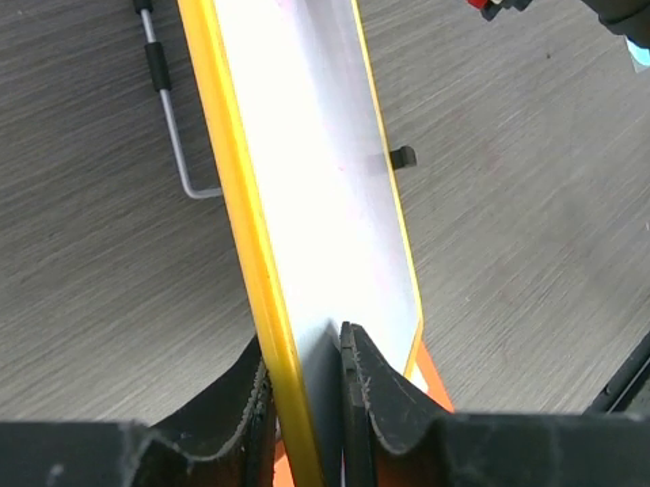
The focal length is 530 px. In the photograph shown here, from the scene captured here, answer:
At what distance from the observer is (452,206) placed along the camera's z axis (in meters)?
0.434

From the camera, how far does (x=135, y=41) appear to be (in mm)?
316

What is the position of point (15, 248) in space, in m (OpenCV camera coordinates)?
(-0.162, 0.003, 0.276)

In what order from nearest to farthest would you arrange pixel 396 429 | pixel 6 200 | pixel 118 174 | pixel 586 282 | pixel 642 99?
pixel 396 429 < pixel 6 200 < pixel 118 174 < pixel 586 282 < pixel 642 99

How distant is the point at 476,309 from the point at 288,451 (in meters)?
0.360

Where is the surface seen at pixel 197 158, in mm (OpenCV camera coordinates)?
(-78, -52, 330)

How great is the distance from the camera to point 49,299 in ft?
0.926

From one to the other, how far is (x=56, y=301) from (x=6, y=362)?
0.127ft

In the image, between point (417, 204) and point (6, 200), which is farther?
point (417, 204)

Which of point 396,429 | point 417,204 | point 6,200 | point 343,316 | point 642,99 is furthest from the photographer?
point 642,99

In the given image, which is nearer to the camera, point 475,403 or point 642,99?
point 475,403

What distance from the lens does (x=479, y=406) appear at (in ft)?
1.424

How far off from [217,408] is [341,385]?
0.165ft

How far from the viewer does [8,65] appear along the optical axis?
0.282 m

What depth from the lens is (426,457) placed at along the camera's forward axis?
0.131 feet

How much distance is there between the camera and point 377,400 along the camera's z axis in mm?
90

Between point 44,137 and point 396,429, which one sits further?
point 44,137

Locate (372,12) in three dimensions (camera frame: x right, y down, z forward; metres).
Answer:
(0.036, -0.174, 0.408)

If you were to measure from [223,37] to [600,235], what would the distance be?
20.51 inches

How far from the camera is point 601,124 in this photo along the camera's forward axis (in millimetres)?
548

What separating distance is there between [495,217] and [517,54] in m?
0.155

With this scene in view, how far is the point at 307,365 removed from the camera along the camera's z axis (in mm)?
113

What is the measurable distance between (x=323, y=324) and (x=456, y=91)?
14.31 inches
